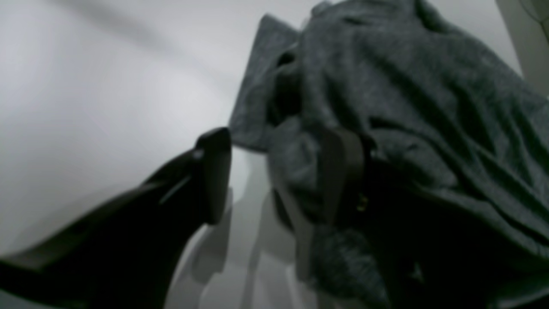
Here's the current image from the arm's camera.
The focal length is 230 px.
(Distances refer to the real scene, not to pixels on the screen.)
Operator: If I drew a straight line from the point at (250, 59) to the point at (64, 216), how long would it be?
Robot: 14.4 cm.
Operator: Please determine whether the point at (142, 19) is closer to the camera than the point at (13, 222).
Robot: Nope.
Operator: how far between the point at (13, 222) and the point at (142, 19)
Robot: 13.9 cm.
